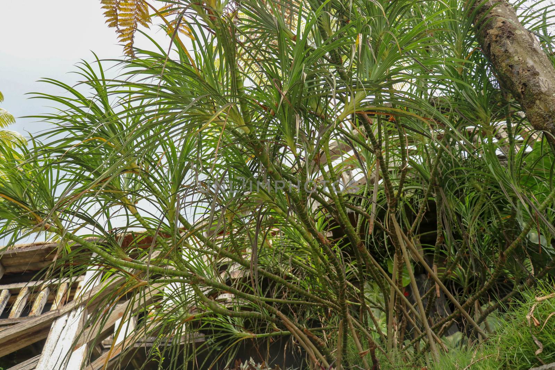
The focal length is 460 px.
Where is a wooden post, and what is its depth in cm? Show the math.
Position in the image: (124, 328)
Endpoints: (113, 345), (127, 303)
Size in pixels = √((127 − 113)² + (345 − 303)²) = 44 px
True size ≈ 41.1 cm
Distance from the camera = focal length × true size ÷ size in pixels = 460 × 41.1 ÷ 44 = 429.7 cm
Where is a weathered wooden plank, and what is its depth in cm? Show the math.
Position in the image: (115, 317)
Endpoints: (75, 346), (158, 285)
Size in pixels = √((158 − 75)² + (346 − 285)²) = 103 px
True size ≈ 78.5 cm
Distance from the camera = focal length × true size ÷ size in pixels = 460 × 78.5 ÷ 103 = 350.6 cm
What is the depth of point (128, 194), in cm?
254.8
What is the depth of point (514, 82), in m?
2.389
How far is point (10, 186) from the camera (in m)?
2.454
